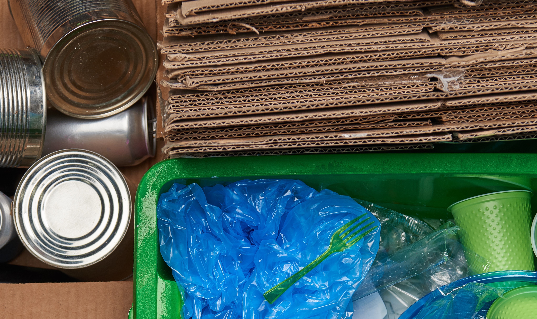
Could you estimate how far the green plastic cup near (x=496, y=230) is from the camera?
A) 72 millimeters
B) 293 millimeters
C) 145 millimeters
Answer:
B
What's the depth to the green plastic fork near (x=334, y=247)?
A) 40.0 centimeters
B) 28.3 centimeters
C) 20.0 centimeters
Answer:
B
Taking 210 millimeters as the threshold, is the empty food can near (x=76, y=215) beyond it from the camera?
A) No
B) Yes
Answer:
B
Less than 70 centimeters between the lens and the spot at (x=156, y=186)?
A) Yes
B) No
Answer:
A
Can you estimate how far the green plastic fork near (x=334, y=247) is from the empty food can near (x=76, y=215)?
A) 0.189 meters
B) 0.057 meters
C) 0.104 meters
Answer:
A
